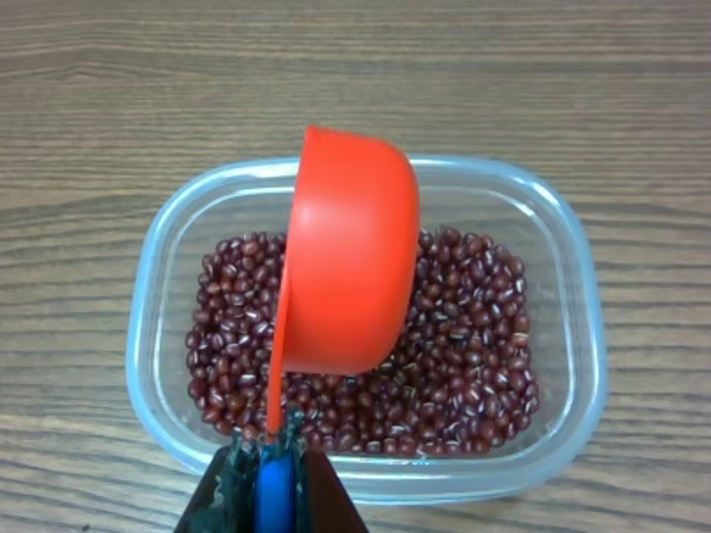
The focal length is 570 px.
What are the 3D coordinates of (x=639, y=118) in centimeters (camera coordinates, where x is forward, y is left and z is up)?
(30.4, -14.2, 7.5)

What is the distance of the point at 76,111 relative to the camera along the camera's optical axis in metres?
0.316

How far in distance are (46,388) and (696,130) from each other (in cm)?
34.2

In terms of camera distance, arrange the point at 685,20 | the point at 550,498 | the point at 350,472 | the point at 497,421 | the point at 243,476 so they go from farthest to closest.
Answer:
the point at 685,20
the point at 550,498
the point at 497,421
the point at 350,472
the point at 243,476

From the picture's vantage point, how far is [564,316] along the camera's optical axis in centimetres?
20.2

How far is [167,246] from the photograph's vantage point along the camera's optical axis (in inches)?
8.17

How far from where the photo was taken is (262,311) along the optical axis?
23.2 cm

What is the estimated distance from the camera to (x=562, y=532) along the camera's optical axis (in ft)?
0.771

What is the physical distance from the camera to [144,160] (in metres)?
0.303

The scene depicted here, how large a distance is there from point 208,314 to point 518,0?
0.827 feet

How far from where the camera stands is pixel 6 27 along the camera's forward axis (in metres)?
0.342

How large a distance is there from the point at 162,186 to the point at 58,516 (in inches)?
6.58

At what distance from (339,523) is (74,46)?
35.9cm

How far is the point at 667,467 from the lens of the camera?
24.4cm

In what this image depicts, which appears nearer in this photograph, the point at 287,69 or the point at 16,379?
the point at 16,379

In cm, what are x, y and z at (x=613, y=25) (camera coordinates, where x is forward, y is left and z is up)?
(32.7, -13.8, 13.1)

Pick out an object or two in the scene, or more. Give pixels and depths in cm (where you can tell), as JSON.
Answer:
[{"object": "orange scoop", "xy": [346, 255]}, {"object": "clear tub", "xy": [557, 412]}, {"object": "beans", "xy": [469, 342], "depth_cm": 23.0}]

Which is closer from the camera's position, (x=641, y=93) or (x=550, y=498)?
(x=550, y=498)
